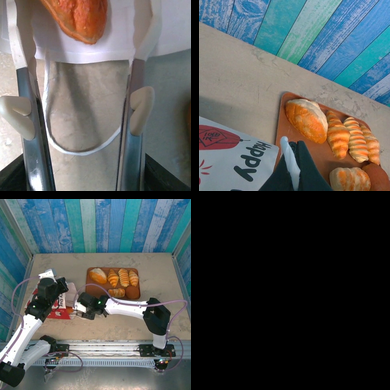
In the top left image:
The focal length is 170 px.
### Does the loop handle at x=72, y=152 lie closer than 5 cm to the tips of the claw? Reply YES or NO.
NO.

